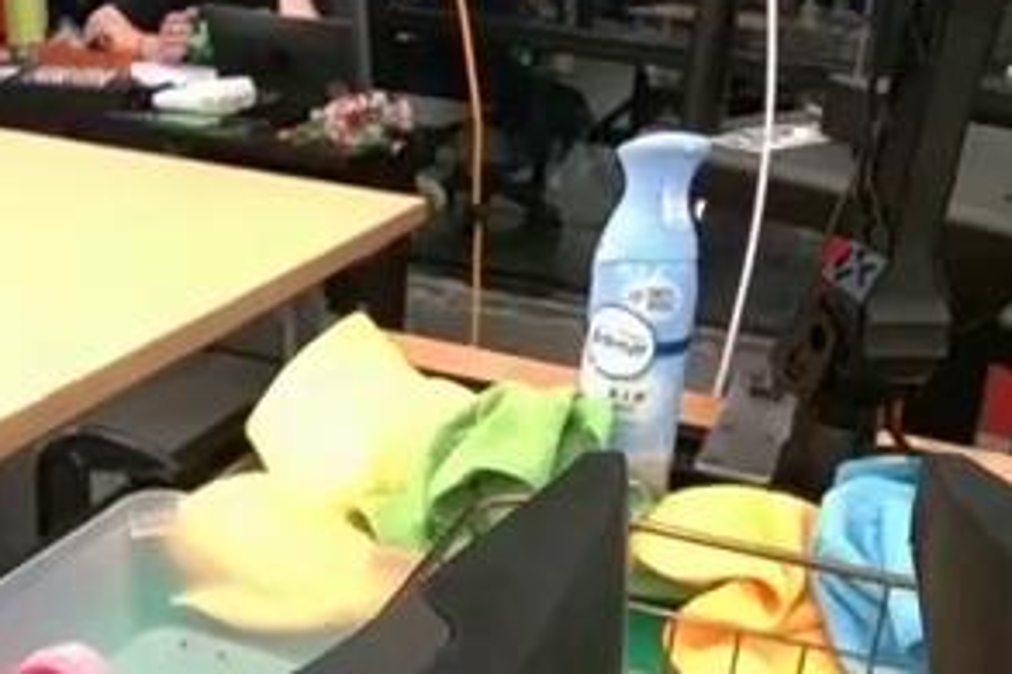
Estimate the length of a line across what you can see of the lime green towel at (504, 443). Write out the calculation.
Real size: about 13.1 cm
Endpoints: (374, 534), (578, 393)
Apparent size = sqrt((578 - 374)^2 + (534 - 393)^2) = 248 px
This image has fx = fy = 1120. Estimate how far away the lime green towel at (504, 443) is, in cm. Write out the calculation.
Distance = focal length * real size / apparent size = 1120 * 13.1 / 248 = 59.2 cm
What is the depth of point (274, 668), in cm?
51.2
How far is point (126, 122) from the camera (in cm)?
194.4
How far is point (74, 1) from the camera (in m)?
2.853
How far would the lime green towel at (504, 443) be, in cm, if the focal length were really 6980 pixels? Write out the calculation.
Distance = focal length * real size / apparent size = 6980 * 13.1 / 248 = 368.7 cm
